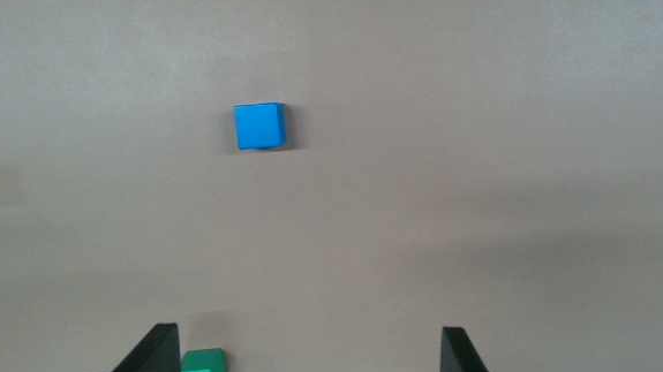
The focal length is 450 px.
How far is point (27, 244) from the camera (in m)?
0.576
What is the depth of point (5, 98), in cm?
54.6
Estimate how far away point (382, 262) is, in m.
0.577
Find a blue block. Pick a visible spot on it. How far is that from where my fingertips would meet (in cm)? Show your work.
Where the fingertips would meet: pixel (314, 338), depth ≈ 16.4 cm
Blue block: pixel (261, 121), depth ≈ 50.1 cm
Forward = object depth - fingertip depth = 50.1 - 16.4 = 33.7 cm
Right of the fingertips ≈ -8.2 cm
Down from the fingertips ≈ -12.1 cm
Distance = √(forward² + right² + down²) = √(33.7² + (-8.2)² + (-12.1)²) = 36.7 cm
